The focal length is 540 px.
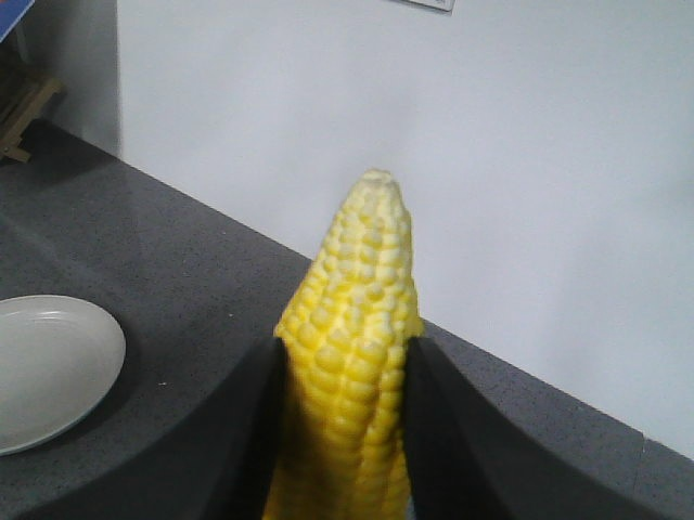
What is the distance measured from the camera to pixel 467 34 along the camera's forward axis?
22.51 inches

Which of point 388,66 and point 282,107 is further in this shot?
point 282,107

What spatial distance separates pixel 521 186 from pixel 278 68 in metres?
0.356

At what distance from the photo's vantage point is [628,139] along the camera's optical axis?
20.30 inches

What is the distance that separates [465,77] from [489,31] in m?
0.052

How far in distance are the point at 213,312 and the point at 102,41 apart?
525 mm

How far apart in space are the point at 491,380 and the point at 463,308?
95mm

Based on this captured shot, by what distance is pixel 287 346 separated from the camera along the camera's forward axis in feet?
0.360

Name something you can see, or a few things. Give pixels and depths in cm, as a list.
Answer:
- cob (354, 326): 10.3 cm

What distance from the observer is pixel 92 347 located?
0.614m

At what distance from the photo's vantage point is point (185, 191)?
93.1cm

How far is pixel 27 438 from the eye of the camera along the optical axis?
1.661ft

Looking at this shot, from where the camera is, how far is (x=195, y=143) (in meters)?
0.871

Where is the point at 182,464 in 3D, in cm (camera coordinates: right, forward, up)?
(-2.1, 6.9, -2.8)

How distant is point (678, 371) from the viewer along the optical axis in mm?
559

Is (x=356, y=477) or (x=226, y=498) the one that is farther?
(x=356, y=477)

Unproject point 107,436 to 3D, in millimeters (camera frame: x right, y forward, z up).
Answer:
(-236, 536, -190)

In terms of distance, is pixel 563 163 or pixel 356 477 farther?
pixel 563 163
